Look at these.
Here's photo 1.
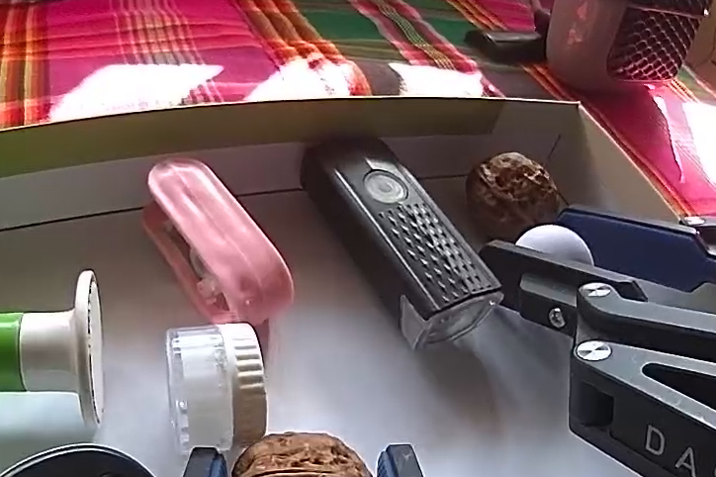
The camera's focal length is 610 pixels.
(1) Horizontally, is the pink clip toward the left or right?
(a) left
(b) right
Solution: a
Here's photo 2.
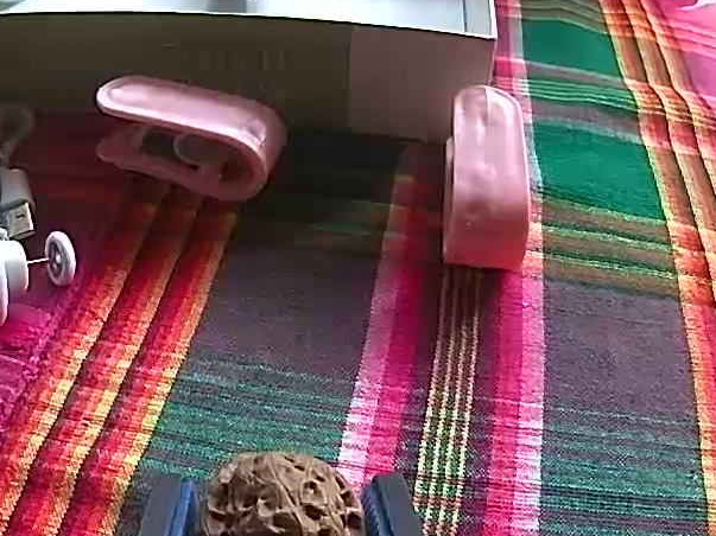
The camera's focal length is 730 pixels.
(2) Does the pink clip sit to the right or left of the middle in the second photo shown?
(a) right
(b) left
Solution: b
